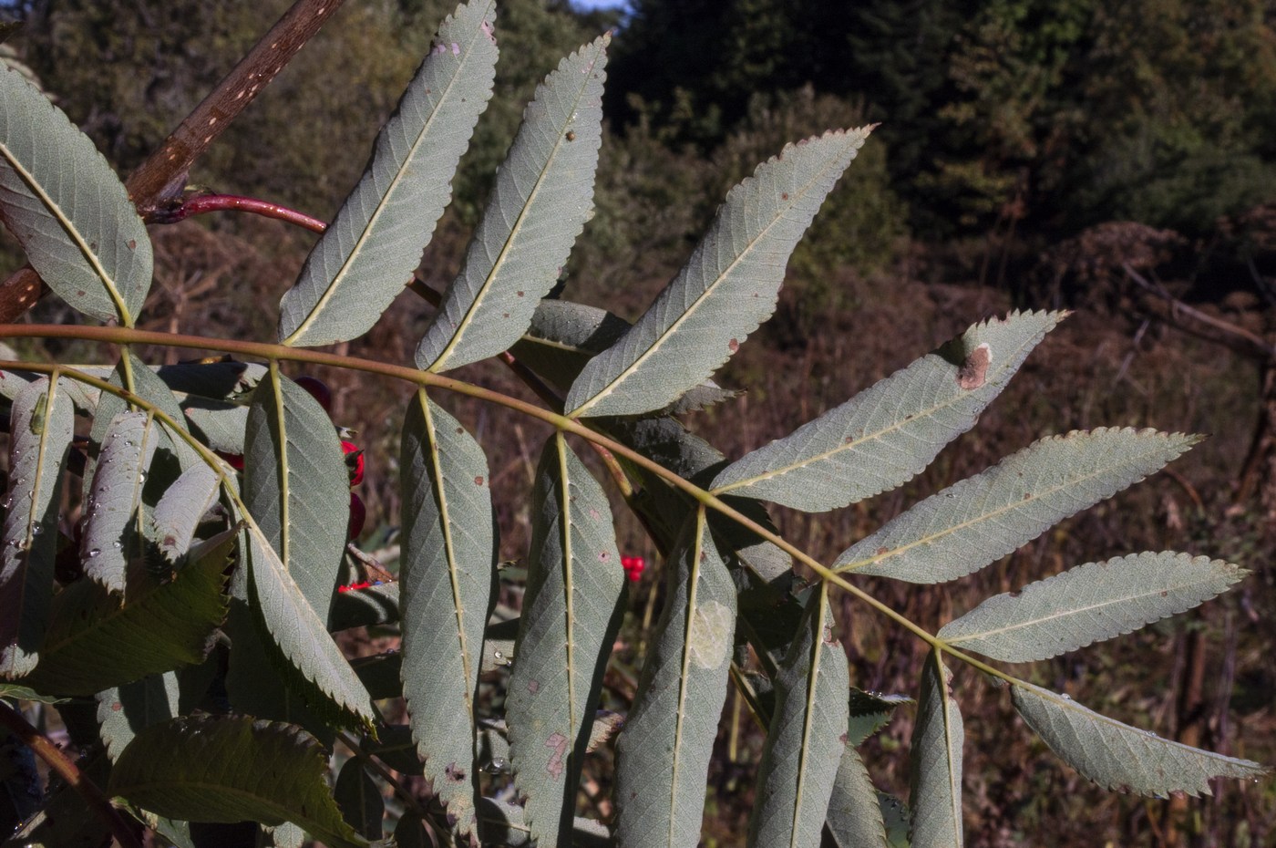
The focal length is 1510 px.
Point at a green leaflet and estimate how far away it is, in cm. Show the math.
Position in the image: (446, 594)
Endpoints: (423, 391), (461, 832)
Apparent size = √((461 − 423)² + (832 − 391)²) = 443 px
True size ≈ 5.9 cm
Depth = focal length × true size ÷ apparent size = 1510 × 5.9 ÷ 443 = 20.1 cm
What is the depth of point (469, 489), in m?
0.207
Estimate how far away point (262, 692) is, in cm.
21.0
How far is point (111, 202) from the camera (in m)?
0.210
